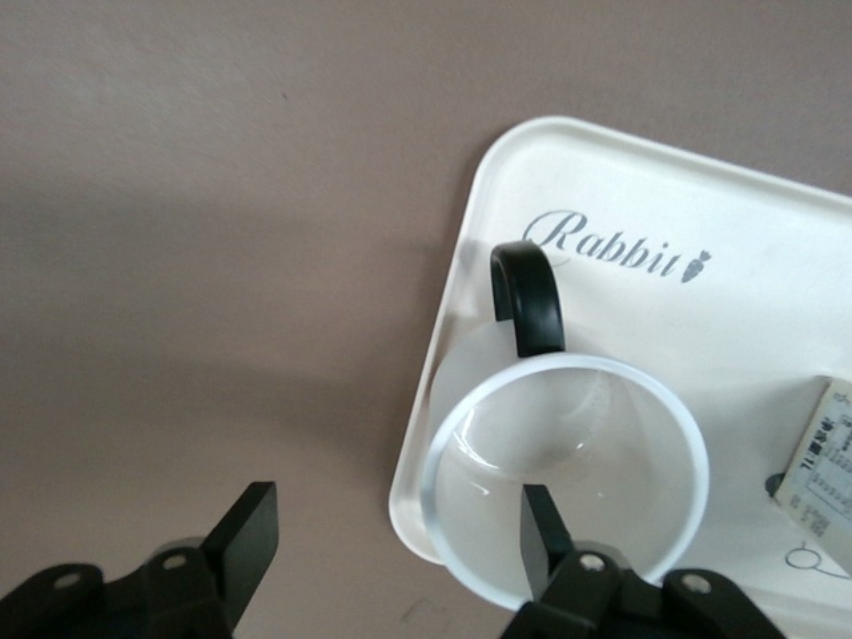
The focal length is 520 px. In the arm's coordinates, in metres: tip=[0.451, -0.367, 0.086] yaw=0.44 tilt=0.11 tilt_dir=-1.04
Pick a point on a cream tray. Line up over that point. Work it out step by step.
Cream tray: pixel (746, 308)
Where the gripper would land: (406, 417)
Gap right in the image ≈ 0.163 m
Gap up in the image ≈ 0.049 m
Image right, in the arm's axes = (cos(yaw), sin(yaw)) = (cos(0.44), sin(0.44)) = (0.905, 0.426)
Image up, in the arm's axes = (-sin(yaw), cos(yaw)) = (-0.426, 0.905)
Move = gap right × image right + gap up × image up = 0.163 × (0.905, 0.426) + 0.049 × (-0.426, 0.905) = (0.127, 0.114) m
New position = tip + move = (0.451, -0.367) + (0.127, 0.114) = (0.578, -0.253) m
Length of the move = √(0.127² + 0.114²) = 0.171 m
Lined up before moving (within 0.02 m)? 0.171 ≥ 0.02, so no
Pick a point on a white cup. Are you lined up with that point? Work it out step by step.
White cup: pixel (566, 467)
Where the gripper would land: (406, 417)
Gap right in the image ≈ 0.079 m
Gap up in the image ≈ -0.029 m
Image right, in the arm's axes = (cos(yaw), sin(yaw)) = (cos(0.44), sin(0.44)) = (0.905, 0.426)
Image up, in the arm's axes = (-sin(yaw), cos(yaw)) = (-0.426, 0.905)
Move = gap right × image right + gap up × image up = 0.079 × (0.905, 0.426) + (-0.029) × (-0.426, 0.905) = (0.084, 0.007) m
New position = tip + move = (0.451, -0.367) + (0.084, 0.007) = (0.535, -0.360) m
Length of the move = √(0.084² + 0.007²) = 0.084 m
Lined up (within 0.02 m)? 0.084 ≥ 0.02, so no
